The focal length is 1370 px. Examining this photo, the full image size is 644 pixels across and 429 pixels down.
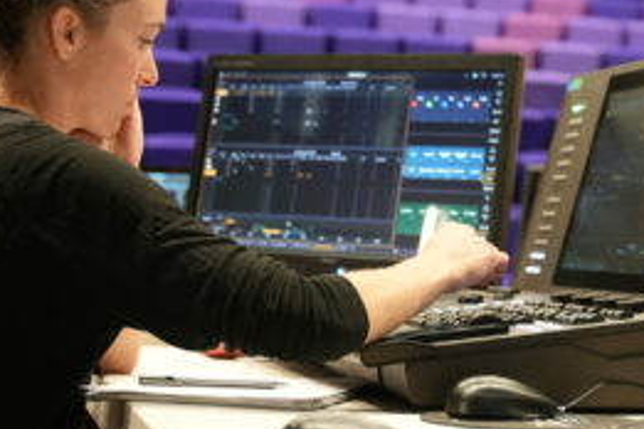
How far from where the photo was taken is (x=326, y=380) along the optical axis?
1.42 m

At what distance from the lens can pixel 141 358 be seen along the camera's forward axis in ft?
5.29

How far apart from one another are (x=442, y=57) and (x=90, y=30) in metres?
0.62

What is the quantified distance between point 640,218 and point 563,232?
14 centimetres

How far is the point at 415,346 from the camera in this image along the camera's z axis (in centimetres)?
121

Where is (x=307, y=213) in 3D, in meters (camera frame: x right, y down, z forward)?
(-0.02, 0.00, 1.82)

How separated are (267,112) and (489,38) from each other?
15.9 ft

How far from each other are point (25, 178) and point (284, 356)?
0.80 feet

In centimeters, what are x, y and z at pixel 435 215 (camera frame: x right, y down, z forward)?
(14, 0, 168)

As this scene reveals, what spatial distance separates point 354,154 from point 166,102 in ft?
10.3

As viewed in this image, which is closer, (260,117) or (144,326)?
(144,326)

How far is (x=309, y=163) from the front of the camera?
1.83m

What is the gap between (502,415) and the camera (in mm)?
1137

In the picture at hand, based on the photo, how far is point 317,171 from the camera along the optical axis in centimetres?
182

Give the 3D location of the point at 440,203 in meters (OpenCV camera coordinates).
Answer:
(0.15, -0.01, 1.72)

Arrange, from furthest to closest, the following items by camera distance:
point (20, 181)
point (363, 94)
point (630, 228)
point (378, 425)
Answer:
point (363, 94) → point (630, 228) → point (20, 181) → point (378, 425)

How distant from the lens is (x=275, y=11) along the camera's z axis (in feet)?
21.6

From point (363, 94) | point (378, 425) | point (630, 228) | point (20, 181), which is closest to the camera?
point (378, 425)

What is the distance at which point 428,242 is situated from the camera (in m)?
1.29

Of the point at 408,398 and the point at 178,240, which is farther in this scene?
the point at 408,398

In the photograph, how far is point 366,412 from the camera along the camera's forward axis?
4.07 ft

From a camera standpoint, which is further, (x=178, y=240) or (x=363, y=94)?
(x=363, y=94)

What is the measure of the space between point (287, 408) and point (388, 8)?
561 centimetres
